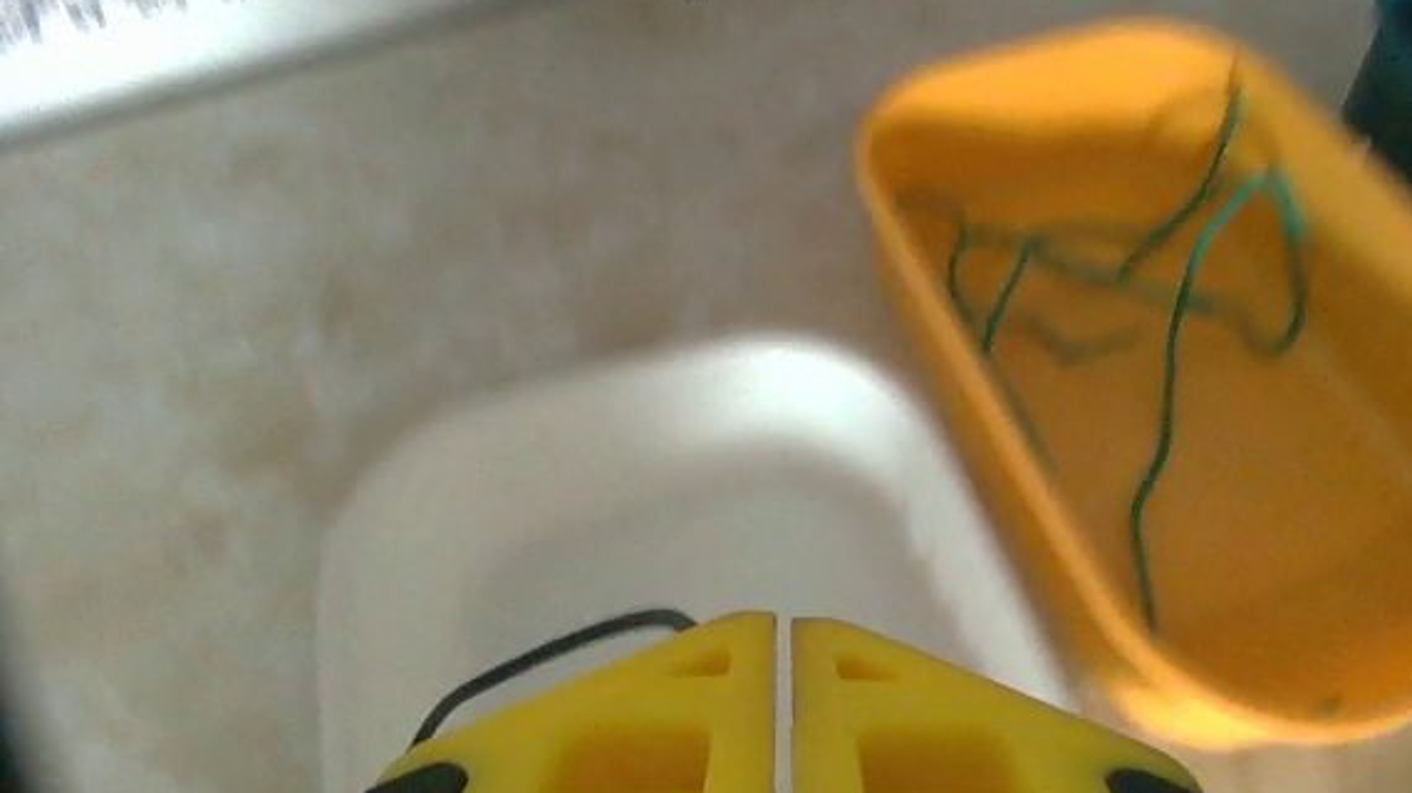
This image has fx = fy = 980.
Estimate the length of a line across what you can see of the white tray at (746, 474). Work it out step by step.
True size ≈ 16.7 cm
Edges: (319, 618), (977, 510)
Size in pixels = √((977 − 319)² + (618 − 510)²) = 667 px
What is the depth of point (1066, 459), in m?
0.325
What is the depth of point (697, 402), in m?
0.293
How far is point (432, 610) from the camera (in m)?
0.277
